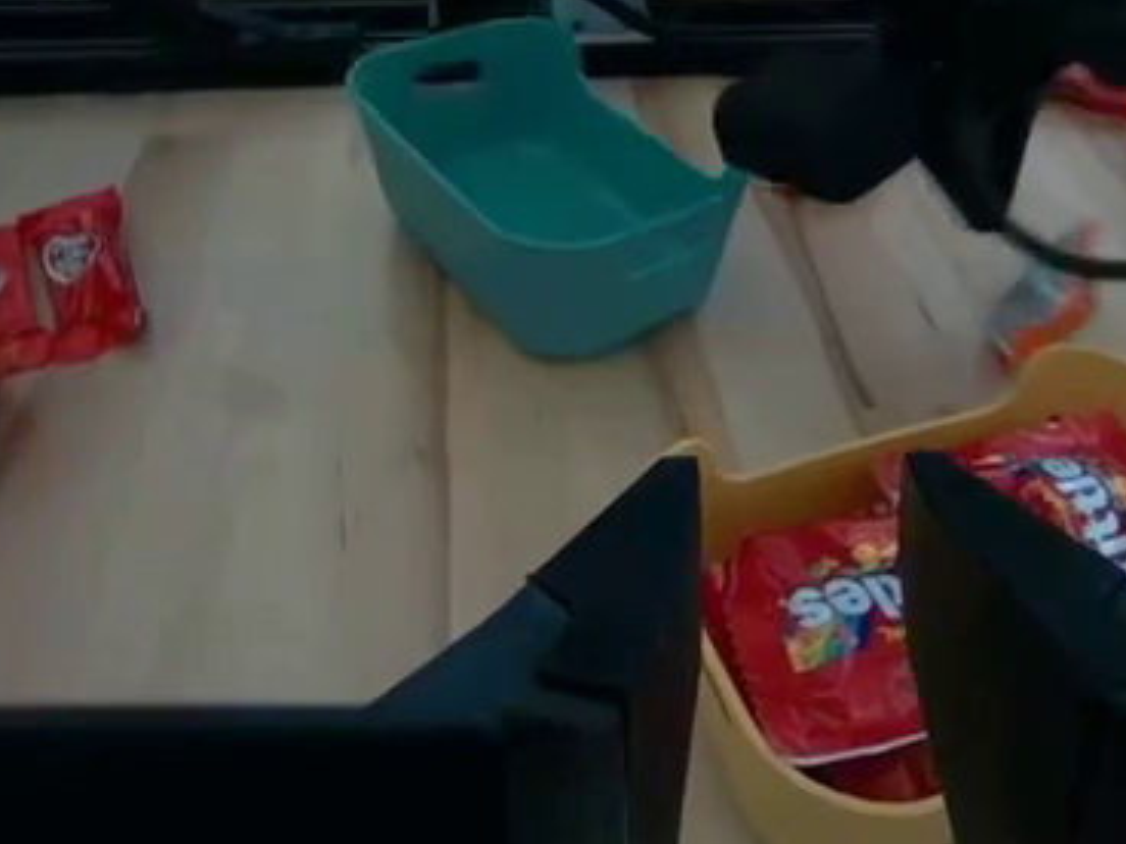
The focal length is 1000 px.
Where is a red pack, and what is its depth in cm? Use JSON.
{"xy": [806, 594], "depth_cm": 22.2}
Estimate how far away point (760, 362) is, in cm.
36.5
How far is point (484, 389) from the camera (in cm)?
34.5
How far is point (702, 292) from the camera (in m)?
0.370
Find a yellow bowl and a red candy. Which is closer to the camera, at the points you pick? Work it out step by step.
Yellow bowl: at (818, 827), depth ≈ 19.8 cm
Red candy: at (71, 230), depth ≈ 36.4 cm
Depths: 19.8 < 36.4
Closer: yellow bowl
